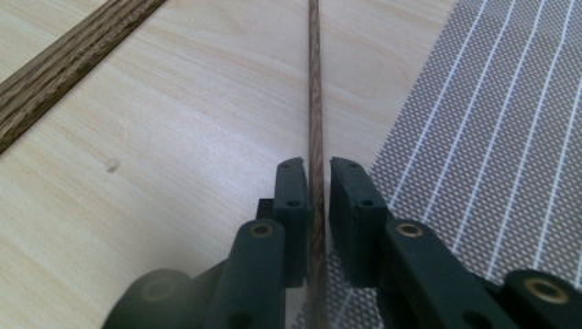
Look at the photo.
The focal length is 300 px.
How much distance lies between the spot at pixel (422, 174) and the spot at pixel (144, 181), point to point (millimetres)?
=> 110
how far the spot at pixel (568, 122) from the spot at pixel (150, 17)
Measure in millimetres.
=> 202
need distance the spot at pixel (365, 287) to the spot at pixel (179, 155)
Measure in millimetres.
=> 89
